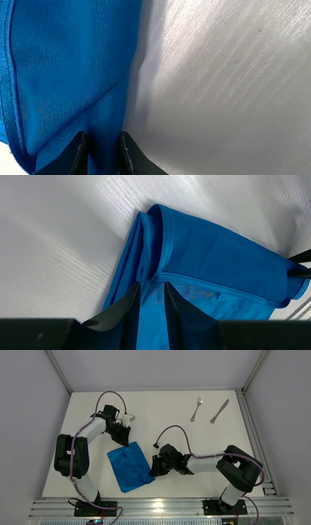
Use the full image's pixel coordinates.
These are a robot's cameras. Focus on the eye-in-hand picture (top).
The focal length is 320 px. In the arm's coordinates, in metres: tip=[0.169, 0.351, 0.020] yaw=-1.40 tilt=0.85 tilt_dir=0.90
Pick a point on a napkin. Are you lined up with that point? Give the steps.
Napkin: pixel (65, 10)
Where the gripper would land if lowered vertically: (101, 139)
Offset right in the picture ≈ -0.016 m
Offset up in the picture ≈ 0.058 m
Picture right, in the arm's axes = (cos(yaw), sin(yaw)) = (cos(-1.40), sin(-1.40)) = (0.170, -0.985)
Picture up, in the arm's axes = (-sin(yaw), cos(yaw)) = (0.985, 0.170)
Move = offset right · picture right + offset up · picture up = -0.016 · (0.170, -0.985) + 0.058 · (0.985, 0.170) = (0.054, 0.026) m
New position = tip + move = (0.169, 0.351) + (0.054, 0.026) = (0.223, 0.377) m
Distance to move = √(0.054² + 0.026²) = 0.060 m
Lined up (within 0.02 m)? 0.060 ≥ 0.02, so no
